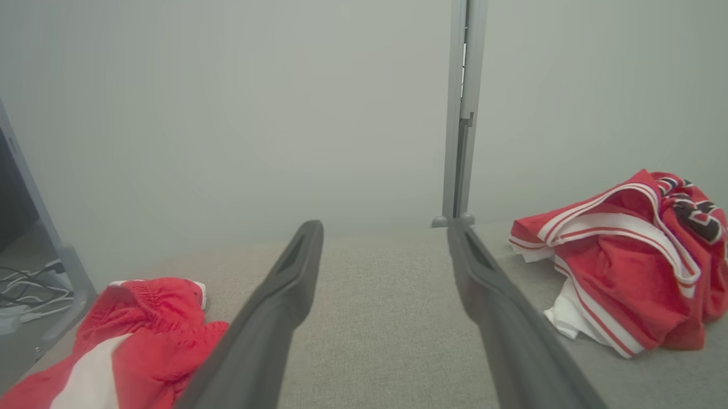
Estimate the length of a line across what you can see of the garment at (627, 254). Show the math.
Actual span ≈ 13.3 cm
Endpoints: (603, 193), (663, 345)
Apparent span = √((663 − 603)² + (345 − 193)²) = 163 px
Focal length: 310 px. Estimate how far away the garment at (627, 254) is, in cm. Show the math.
Distance from the camera = focal length × actual span / apparent span = 310 × 13.3 / 163 = 25.3 cm
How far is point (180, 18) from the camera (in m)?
0.582
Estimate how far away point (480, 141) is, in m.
0.752
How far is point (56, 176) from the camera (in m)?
0.671
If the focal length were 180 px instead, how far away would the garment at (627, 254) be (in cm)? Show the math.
Distance from the camera = focal length × actual span / apparent span = 180 × 13.3 / 163 = 14.7 cm
